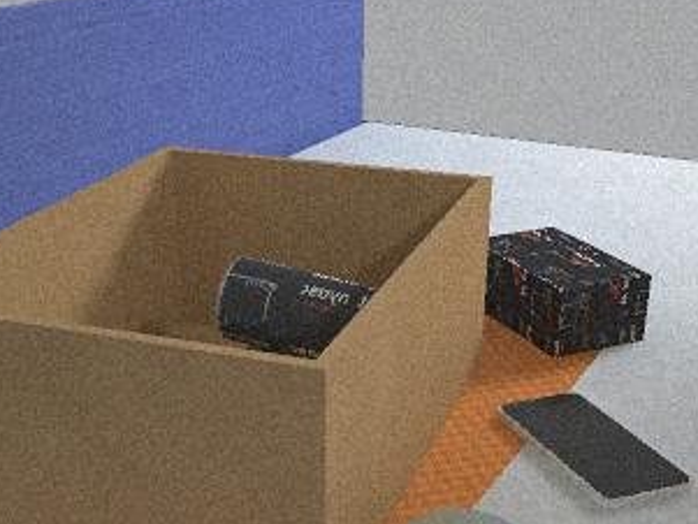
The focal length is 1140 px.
What distance is there between the box seen at x=564, y=293 and the can seen at x=286, y=307? Answer: It comes to 0.28 meters.
Would you say the spot at pixel x=402, y=488 is behind the spot at pixel x=504, y=256, depth-wise, from the camera's view? Return a boolean. Answer: false
I'd like the distance from the camera to the phone seen at x=594, y=450. Answer: The camera is 0.85 meters from the phone seen at x=594, y=450.
Distance between the spot at pixel x=402, y=488 and the phone seen at x=594, y=450 please Answer: Approximately 0.16 meters.
